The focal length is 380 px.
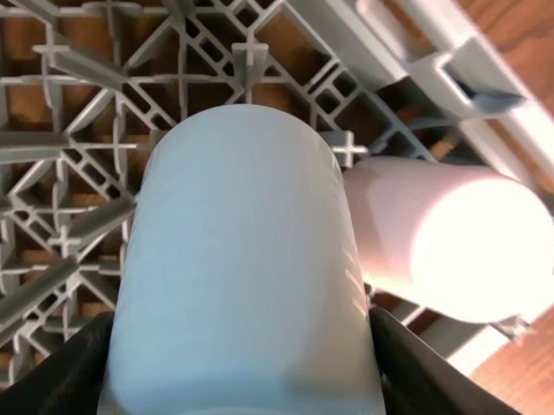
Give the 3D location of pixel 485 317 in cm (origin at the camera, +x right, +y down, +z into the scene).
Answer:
(7.9, 4.2, 14.9)

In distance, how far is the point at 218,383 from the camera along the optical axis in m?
0.061

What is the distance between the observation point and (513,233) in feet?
0.479

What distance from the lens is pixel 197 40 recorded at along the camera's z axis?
8.02 inches

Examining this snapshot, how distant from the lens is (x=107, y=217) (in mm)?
177

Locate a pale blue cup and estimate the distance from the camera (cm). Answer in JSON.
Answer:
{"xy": [247, 231], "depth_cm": 8.0}

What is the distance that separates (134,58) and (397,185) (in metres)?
0.155

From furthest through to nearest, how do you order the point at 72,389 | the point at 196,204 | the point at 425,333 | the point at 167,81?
the point at 425,333 > the point at 167,81 > the point at 196,204 > the point at 72,389

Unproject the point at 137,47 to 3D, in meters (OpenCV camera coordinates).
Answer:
(-0.080, -0.092, 0.209)

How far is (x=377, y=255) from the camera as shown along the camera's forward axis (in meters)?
0.165

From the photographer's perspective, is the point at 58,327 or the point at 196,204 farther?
the point at 58,327

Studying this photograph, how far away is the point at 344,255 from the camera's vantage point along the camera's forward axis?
0.297ft

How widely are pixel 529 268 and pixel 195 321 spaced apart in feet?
0.446

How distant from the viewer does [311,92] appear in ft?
0.719

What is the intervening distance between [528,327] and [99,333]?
169 mm

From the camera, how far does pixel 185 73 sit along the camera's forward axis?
0.672ft

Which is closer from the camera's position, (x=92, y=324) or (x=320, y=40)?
(x=92, y=324)

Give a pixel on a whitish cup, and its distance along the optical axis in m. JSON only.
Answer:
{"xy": [455, 254], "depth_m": 0.144}

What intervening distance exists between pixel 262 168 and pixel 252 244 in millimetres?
22
